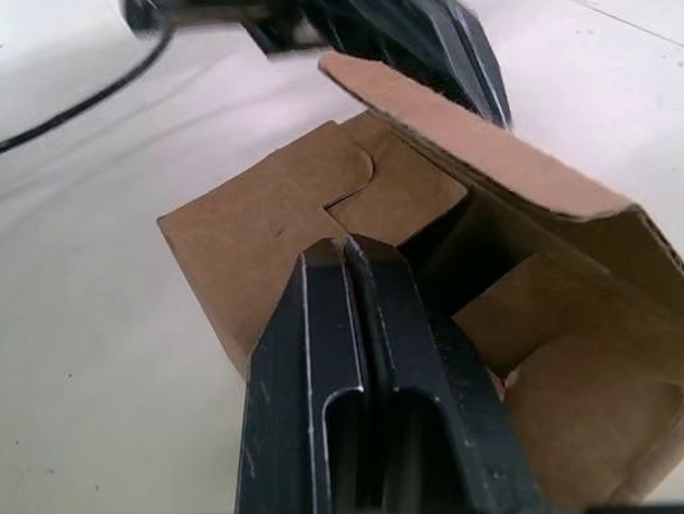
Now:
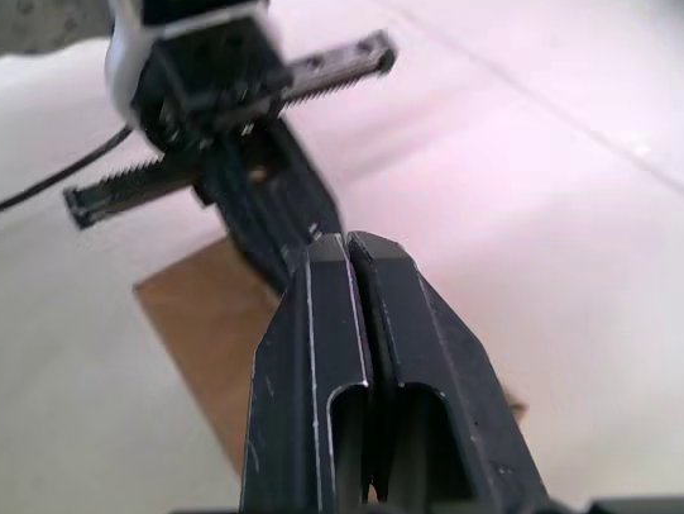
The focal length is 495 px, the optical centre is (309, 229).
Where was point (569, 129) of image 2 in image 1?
[657, 48]
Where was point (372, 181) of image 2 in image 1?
hidden
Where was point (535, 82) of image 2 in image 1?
[609, 3]
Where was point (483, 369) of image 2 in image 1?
on the gripper
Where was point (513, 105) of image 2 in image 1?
[585, 28]
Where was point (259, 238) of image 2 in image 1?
moved
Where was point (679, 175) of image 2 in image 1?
out of view
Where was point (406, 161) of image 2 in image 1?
hidden
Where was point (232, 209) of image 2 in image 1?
moved
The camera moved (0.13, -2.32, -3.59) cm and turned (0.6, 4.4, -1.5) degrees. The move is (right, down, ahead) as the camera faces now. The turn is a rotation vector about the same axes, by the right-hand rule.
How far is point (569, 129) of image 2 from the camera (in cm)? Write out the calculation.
Same point in image 1: (657, 48)
Lens distortion: small
With the camera's turn undone = (657, 48) rotated by (-0.6, -4.4, 1.5) degrees = (606, 71)
Parallax in y = 71 − 129 = -58 px
Pixels from centre = 71 − 229 = -158 px
Depth = (focal length × move down − pixels from centre × move ahead) ÷ parallax = (495 × (-2.32) − (-158) × (-3.59)) ÷ (-58) = (-1148.4 − 567.22) ÷ (-58) = -1715.62 ÷ (-58) = 29.6 cm
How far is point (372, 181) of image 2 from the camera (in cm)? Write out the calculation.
Same point in image 1: hidden, so can't triangulate
Depth by eye ≈ 26.7 cm
